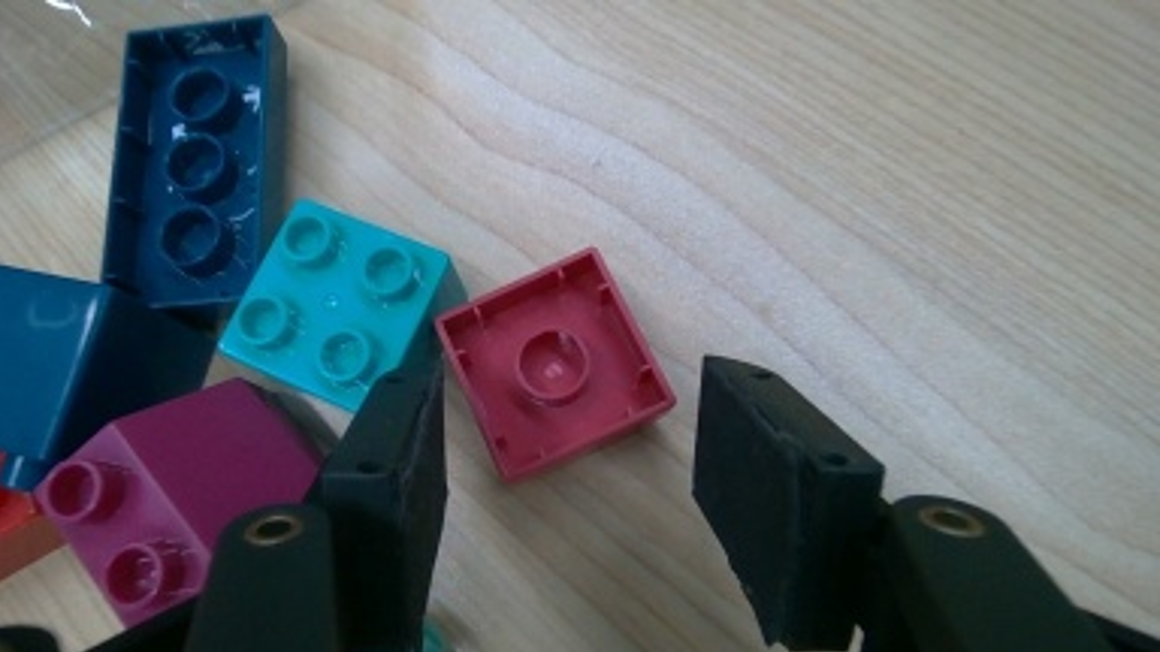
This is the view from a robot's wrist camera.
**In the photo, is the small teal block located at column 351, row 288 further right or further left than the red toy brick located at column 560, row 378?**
left

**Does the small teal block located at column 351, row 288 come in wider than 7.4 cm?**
no

